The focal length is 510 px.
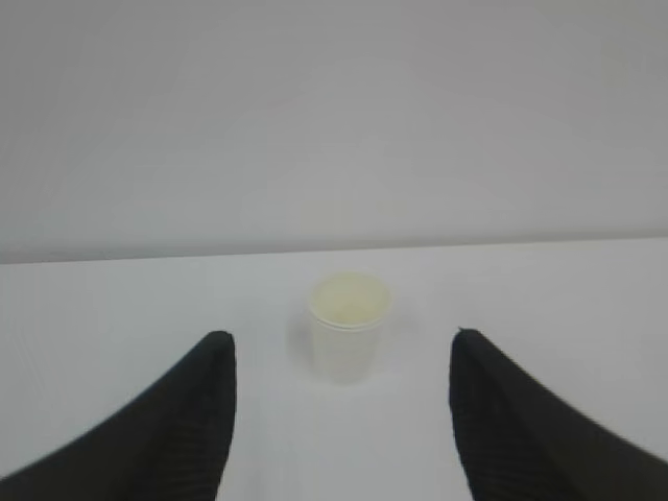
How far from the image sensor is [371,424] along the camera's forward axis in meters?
0.424

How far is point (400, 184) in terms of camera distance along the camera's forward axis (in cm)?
59.2

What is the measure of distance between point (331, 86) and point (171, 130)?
16.5cm

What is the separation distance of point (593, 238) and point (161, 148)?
0.550m

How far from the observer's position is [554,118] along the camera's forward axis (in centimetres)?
54.4

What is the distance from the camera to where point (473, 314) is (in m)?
0.538

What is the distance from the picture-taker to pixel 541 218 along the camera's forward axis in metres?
0.652

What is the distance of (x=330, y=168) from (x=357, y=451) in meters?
0.291

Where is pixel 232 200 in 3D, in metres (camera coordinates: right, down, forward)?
(-0.116, -0.037, 0.585)

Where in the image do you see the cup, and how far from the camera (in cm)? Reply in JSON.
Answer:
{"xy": [349, 326], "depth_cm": 40.1}

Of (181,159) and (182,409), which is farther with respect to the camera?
(181,159)

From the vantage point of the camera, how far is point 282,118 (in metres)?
0.514

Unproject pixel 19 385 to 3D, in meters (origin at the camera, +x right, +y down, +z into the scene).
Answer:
(-0.262, 0.127, 0.431)

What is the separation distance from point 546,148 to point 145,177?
43.7 centimetres

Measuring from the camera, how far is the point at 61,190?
0.538 metres

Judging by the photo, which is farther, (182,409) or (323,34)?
(323,34)

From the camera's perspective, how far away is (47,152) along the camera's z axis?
508 millimetres
